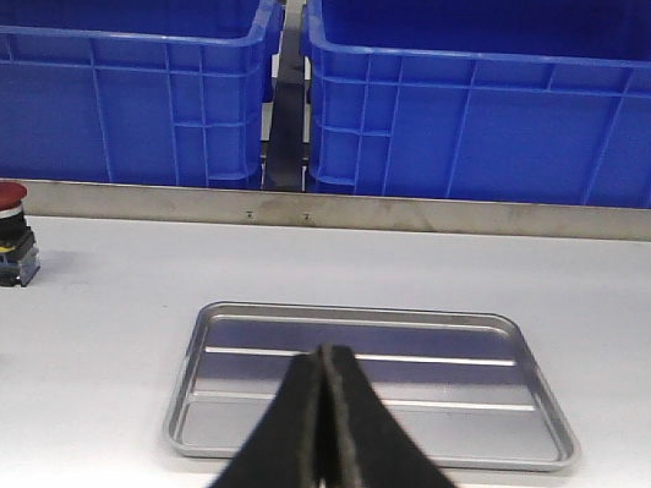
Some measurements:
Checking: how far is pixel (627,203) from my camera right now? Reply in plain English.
The camera is 55.7 cm from pixel (627,203).

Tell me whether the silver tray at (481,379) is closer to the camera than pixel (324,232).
Yes.

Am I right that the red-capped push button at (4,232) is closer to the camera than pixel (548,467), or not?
No.

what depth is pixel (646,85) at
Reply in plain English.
Roughly 49.3 cm.

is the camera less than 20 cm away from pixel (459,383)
No.

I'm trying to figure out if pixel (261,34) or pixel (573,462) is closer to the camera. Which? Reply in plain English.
Should be pixel (573,462).

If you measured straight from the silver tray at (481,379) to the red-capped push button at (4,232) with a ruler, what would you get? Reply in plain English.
Best guess: 35.2 cm.

